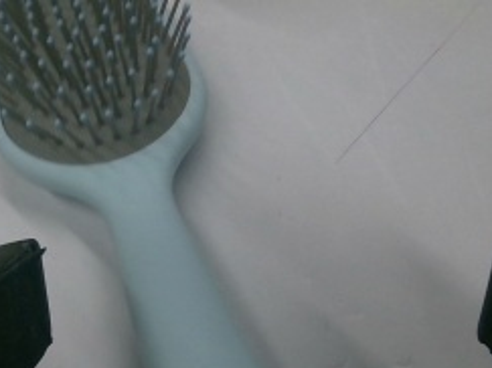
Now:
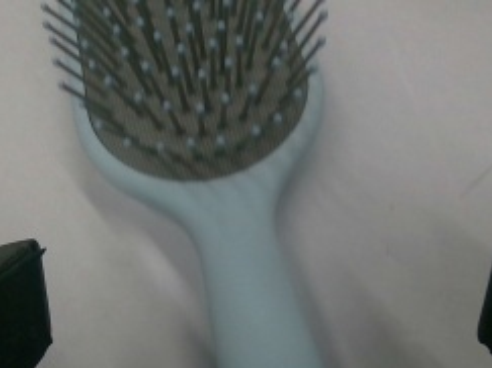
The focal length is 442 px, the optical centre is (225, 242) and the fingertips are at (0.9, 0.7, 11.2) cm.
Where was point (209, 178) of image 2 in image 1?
[110, 160]
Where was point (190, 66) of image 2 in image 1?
[80, 59]
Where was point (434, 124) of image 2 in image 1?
[304, 108]
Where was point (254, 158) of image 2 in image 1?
[148, 140]
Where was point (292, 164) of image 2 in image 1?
[183, 142]
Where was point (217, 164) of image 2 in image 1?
[116, 147]
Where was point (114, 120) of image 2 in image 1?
[20, 112]
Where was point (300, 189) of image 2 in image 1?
[200, 173]
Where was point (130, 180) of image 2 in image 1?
[42, 171]
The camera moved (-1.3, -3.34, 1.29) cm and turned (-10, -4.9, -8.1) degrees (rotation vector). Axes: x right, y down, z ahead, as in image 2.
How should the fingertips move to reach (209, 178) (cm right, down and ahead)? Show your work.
Match in image 1: (110, 160)
Lens distortion: small
With the camera's turn undone = (110, 160) rotated by (10, 4.9, 8.1) degrees = (163, 66)
Parallax in y = 66 − 178 = -112 px
Pixels from centre = 66 − 242 = -176 px
Depth = (focal length × move down − pixels from centre × move ahead) / parallax = (442 × (-3.34) − (-176) × 1.29) / (-112) = (-1476.28 − (-227.04)) / (-112) = -1249.24 / (-112) = 11.2 cm
Right of the camera = (x − centre x) × depth / focal length = (209 − 225) × 11.2 / 442 = -0.4 cm
Down from the camera = (y − centre y) × depth / focal length = (178 − 242) × 11.2 / 442 = -1.6 cm
From the fingertips = (right, down, depth) − fingertips = (-0.4, -1.6, 11.2) − (0.9, 0.7, 11.2) = (-1.3, -2.3, 0.0) cm
Between the fingers? no
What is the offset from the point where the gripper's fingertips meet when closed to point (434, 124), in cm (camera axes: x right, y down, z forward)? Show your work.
Match in image 1: (304, 108)
Lens distortion: small
With the camera's turn undone = (304, 108) rotated by (10, 4.9, 8.1) degrees = (377, 31)
Parallax in y = 31 − 124 = -93 px
Pixels from centre = 31 − 242 = -211 px
Depth = (focal length × move down − pixels from centre × move ahead) / parallax = (442 × (-3.34) − (-211) × 1.29) / (-93) = (-1476.28 − (-272.19)) / (-93) = -1204.09 / (-93) = 12.9 cm
Right of the camera = (x − centre x) × depth / focal length = (434 − 225) × 12.9 / 442 = 6.1 cm
Down from the camera = (y − centre y) × depth / focal length = (124 − 242) × 12.9 / 442 = -3.4 cm
From the fingertips = (right, down, depth) − fingertips = (6.1, -3.4, 12.9) − (0.9, 0.7, 11.2) = (5.2, -4.1, 1.7) cm
Between the fingers? no
